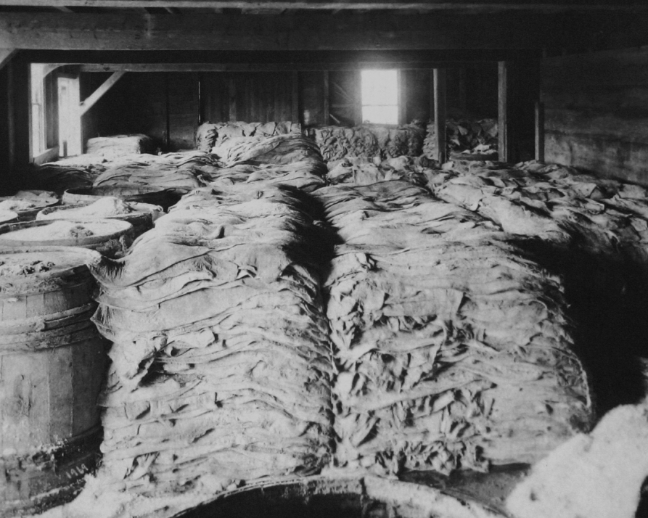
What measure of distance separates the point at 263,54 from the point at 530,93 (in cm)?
631

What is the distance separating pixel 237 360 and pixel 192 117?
17.0 metres

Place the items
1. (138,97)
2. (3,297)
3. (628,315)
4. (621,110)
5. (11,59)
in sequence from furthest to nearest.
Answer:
(138,97) > (11,59) > (621,110) > (628,315) > (3,297)

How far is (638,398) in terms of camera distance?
147 inches

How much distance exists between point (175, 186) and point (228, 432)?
13.1 feet

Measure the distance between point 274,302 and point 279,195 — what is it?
1.73 m

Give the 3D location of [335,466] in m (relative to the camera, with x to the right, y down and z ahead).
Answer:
(0.06, 1.01, 3.31)

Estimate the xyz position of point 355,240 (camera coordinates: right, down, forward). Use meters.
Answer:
(0.18, -0.11, 3.79)

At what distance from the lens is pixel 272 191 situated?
4946 millimetres

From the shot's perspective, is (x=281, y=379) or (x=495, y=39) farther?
(x=495, y=39)

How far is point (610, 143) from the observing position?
6567 millimetres

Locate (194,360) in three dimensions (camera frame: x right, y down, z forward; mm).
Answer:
(-633, 491, 3277)

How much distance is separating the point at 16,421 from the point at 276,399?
1.23 m

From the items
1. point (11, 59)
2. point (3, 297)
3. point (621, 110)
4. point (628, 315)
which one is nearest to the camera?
point (3, 297)

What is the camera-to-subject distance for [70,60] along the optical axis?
927 cm

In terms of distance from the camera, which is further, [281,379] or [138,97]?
[138,97]

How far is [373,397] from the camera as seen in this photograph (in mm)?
3273

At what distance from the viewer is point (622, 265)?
4.34m

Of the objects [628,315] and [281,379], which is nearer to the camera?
[281,379]

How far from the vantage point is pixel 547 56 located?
799 cm

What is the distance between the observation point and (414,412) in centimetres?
333

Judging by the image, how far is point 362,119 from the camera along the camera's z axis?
19.0m

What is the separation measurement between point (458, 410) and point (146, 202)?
12.9 feet
